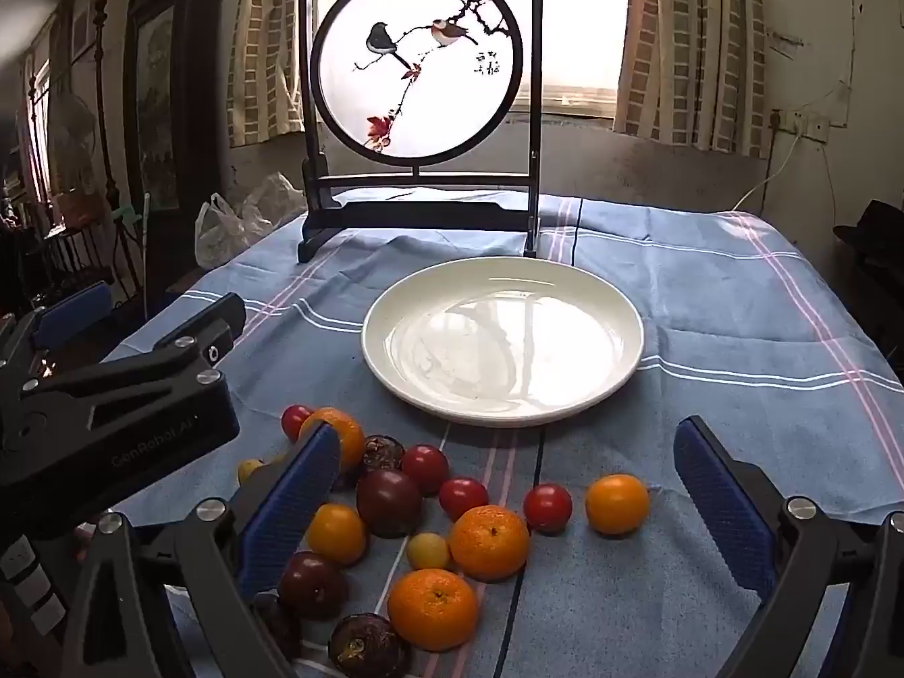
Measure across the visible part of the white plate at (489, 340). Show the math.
True size ≈ 24.4 cm
Opposite edges: (361, 341), (643, 341)
Apparent size = 643 − 361 = 282 px
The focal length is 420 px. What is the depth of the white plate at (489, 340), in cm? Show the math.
Depth = focal length × true size ÷ apparent size = 420 × 24.4 ÷ 282 = 36.3 cm
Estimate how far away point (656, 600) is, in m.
0.178
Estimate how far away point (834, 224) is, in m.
1.039
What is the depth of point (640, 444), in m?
0.285
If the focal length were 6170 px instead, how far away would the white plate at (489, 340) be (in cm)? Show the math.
Depth = focal length × true size ÷ apparent size = 6170 × 24.4 ÷ 282 = 533.9 cm
